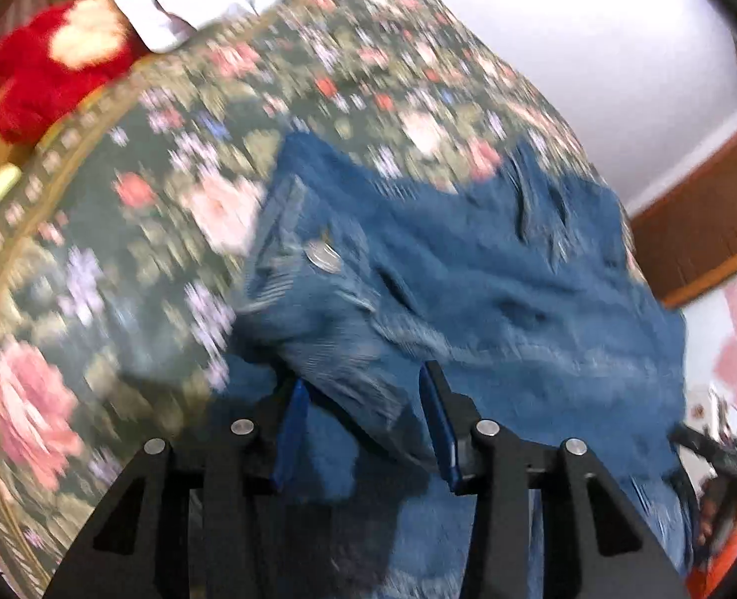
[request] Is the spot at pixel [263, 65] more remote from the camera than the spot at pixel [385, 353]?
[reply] yep
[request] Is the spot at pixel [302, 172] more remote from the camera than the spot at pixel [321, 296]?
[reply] yep
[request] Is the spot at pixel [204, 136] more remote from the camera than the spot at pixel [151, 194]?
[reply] yep
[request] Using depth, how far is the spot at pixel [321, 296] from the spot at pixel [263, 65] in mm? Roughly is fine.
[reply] around 227 mm
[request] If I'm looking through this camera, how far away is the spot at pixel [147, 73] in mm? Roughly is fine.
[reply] around 134 mm
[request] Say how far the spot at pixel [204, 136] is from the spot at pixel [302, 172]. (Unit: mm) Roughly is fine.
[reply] around 74 mm
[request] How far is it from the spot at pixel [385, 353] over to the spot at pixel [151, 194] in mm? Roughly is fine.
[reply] around 140 mm
